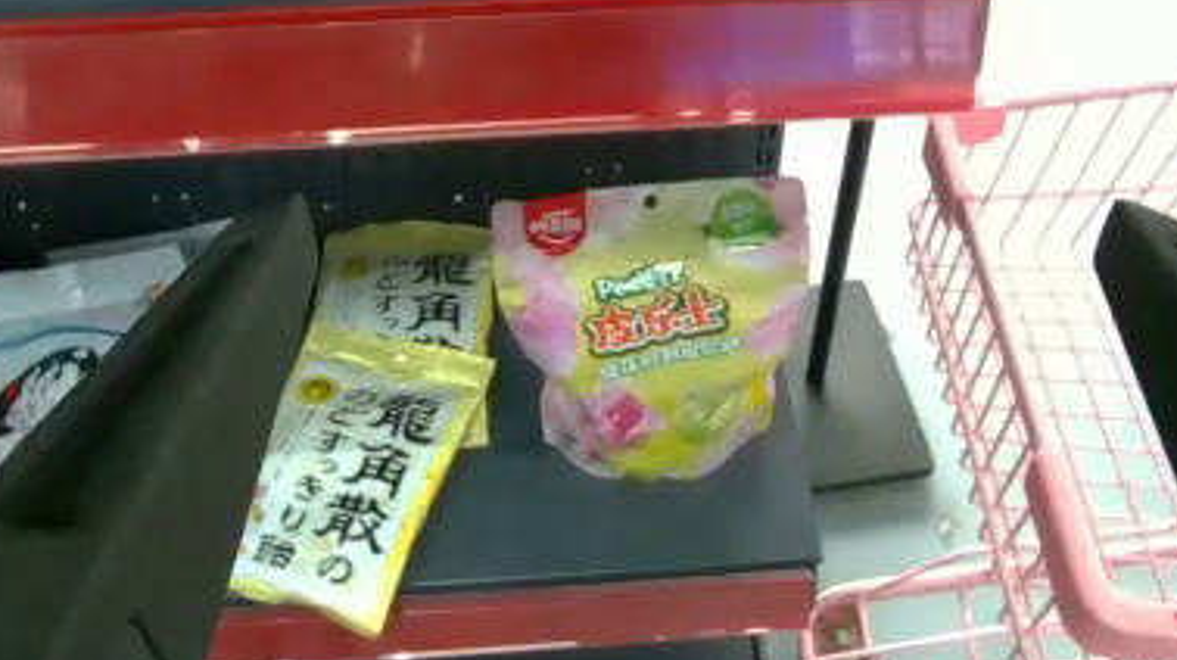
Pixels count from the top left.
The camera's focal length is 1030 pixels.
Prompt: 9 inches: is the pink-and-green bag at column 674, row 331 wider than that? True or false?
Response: False

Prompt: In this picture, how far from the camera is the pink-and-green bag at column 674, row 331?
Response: Approximately 56.0 centimetres

